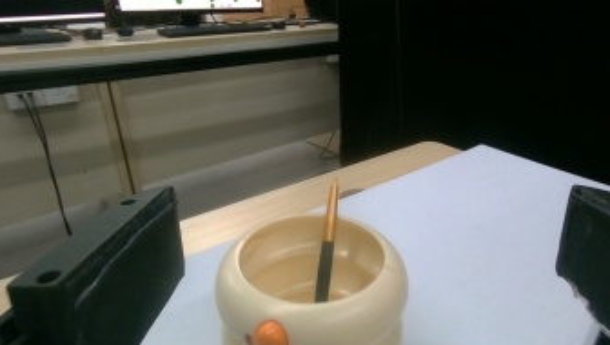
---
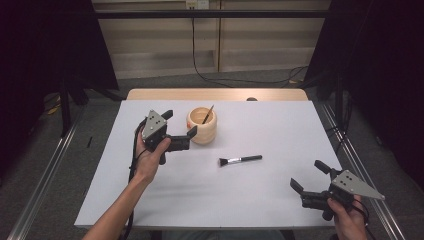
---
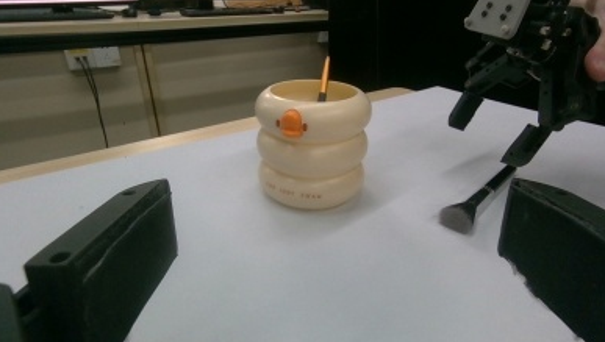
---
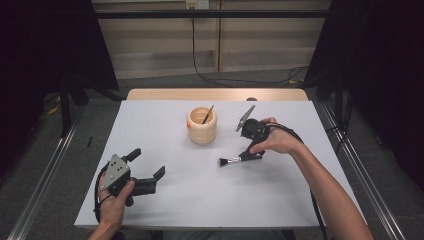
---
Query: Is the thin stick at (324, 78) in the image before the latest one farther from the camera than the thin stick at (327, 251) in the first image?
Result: yes
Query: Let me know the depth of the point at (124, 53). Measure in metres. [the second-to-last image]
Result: 1.293
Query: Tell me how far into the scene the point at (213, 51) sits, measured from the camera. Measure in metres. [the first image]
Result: 1.098
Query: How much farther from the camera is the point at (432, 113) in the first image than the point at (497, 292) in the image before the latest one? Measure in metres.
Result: 1.169
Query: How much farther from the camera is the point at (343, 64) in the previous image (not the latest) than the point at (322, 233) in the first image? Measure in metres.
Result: 1.266
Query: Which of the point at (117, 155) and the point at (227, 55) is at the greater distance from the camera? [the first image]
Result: point at (117, 155)
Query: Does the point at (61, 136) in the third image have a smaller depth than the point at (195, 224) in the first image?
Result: no
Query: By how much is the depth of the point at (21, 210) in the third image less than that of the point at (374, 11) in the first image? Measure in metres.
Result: 1.030
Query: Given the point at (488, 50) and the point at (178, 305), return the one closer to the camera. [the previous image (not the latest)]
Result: point at (178, 305)
